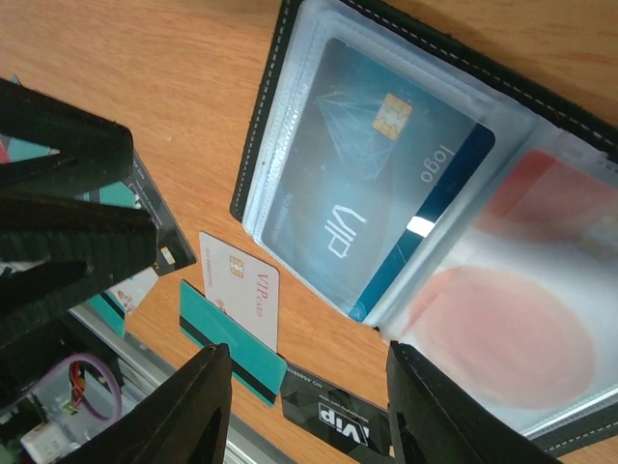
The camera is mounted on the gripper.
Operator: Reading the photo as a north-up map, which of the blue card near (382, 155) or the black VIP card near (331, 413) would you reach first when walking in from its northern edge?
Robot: the blue card
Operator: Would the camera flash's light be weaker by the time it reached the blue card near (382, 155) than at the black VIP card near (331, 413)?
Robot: no
